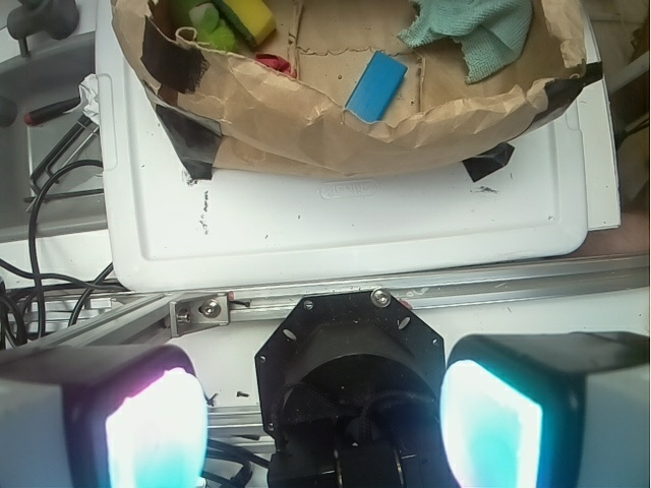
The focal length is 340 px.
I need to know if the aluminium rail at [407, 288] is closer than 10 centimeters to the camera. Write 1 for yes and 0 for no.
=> 0
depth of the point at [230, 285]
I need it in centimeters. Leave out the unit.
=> 30.2
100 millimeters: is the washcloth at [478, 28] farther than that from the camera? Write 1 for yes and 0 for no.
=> 1
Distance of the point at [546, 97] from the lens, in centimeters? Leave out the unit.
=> 16.0
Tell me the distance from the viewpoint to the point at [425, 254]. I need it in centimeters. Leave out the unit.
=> 29.3
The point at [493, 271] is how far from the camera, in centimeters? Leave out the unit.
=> 29.1
